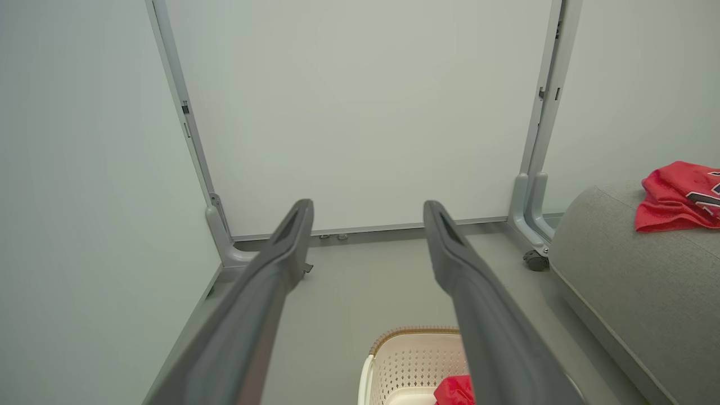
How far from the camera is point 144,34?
1.652 ft

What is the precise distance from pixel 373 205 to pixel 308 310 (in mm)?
363

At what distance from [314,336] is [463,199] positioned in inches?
23.81

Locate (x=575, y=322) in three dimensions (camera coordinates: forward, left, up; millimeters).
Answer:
(642, -517, -307)

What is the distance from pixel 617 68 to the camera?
2.471 ft

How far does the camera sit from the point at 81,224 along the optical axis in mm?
369

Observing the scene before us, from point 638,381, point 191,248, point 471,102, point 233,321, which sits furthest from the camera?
point 471,102

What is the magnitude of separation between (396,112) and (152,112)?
0.56 metres

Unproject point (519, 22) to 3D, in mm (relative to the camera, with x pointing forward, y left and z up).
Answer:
(691, -410, 442)

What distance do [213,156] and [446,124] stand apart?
0.67 m

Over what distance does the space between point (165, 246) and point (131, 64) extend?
34.1 cm

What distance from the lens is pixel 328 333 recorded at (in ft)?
2.16

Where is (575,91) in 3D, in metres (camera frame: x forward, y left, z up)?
(0.777, -0.622, 0.297)

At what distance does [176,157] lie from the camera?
595 mm

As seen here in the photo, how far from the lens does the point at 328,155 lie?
80.0 cm

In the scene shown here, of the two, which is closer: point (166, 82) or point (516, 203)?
point (166, 82)

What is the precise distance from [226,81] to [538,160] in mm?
930

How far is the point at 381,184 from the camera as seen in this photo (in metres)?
0.85

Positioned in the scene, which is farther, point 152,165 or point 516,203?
point 516,203

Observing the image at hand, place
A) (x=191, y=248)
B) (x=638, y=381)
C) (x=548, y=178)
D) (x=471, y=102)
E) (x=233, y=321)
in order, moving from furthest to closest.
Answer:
(x=548, y=178)
(x=471, y=102)
(x=191, y=248)
(x=638, y=381)
(x=233, y=321)

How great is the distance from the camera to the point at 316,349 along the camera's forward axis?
24.56 inches

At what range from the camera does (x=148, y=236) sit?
1.641ft

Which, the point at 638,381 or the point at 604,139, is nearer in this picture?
the point at 638,381
